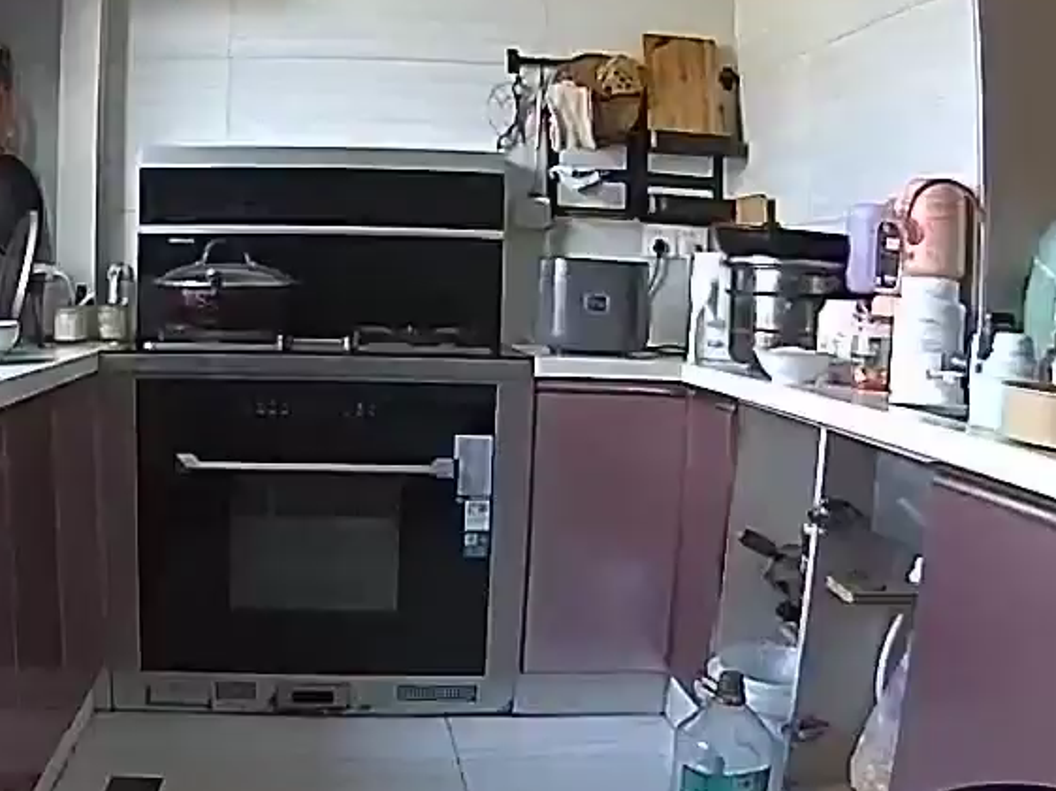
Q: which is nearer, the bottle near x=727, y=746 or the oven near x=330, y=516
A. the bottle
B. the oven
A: A. the bottle
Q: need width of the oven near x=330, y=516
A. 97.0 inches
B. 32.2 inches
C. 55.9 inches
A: B. 32.2 inches
